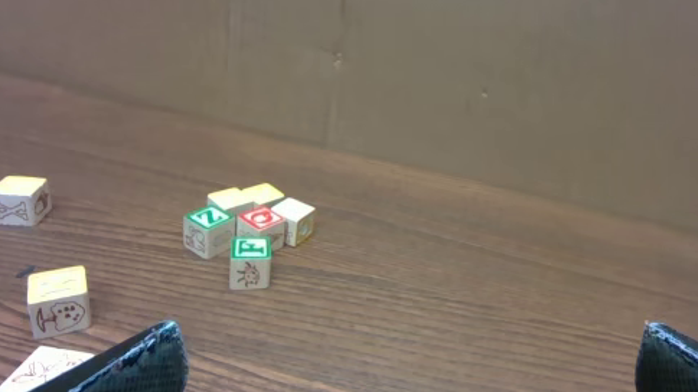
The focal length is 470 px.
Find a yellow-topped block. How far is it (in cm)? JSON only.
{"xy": [59, 297], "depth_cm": 28.9}
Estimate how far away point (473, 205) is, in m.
0.57
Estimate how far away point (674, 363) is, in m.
0.08
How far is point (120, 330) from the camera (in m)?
0.31
